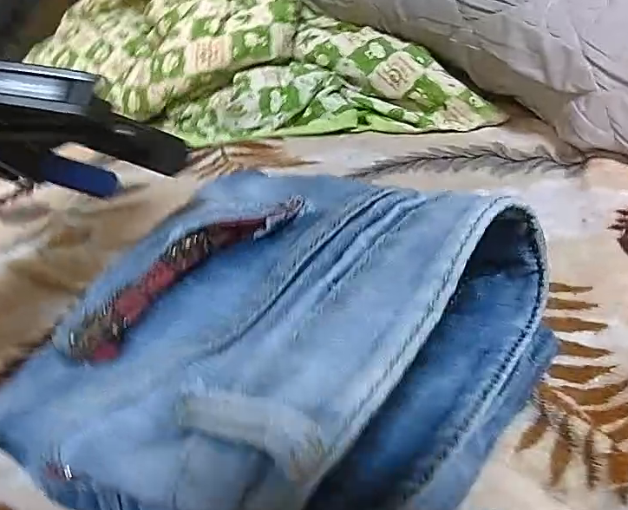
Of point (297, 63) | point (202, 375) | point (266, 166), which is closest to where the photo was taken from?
point (202, 375)

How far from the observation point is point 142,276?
0.214m

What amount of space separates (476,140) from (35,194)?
0.461 metres

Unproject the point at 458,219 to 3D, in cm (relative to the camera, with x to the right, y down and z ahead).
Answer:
(5.2, -1.4, 19.0)

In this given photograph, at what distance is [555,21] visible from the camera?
14.96 inches

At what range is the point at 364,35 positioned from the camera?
0.542 m

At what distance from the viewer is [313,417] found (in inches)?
5.57

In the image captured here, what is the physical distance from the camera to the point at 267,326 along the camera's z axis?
180 mm

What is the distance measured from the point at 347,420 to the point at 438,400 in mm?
51

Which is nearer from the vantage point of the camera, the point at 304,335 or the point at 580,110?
the point at 304,335

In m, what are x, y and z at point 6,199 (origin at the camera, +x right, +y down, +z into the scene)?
(-0.357, -0.081, 0.555)

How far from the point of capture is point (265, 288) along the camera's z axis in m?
0.200

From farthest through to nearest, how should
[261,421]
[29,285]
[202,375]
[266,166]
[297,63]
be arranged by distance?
[297,63]
[266,166]
[29,285]
[202,375]
[261,421]

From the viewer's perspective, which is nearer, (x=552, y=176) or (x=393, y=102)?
(x=552, y=176)

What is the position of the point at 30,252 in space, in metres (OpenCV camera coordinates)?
(-0.239, -0.011, 0.410)

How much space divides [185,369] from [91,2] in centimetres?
77.9

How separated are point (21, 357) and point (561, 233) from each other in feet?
1.178

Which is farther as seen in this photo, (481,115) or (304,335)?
(481,115)

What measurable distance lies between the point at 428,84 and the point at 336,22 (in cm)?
16.5

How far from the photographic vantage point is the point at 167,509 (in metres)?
0.135

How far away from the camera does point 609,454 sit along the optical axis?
0.184 metres

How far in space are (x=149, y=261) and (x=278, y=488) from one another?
123 millimetres

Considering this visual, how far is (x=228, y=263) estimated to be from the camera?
0.219 meters
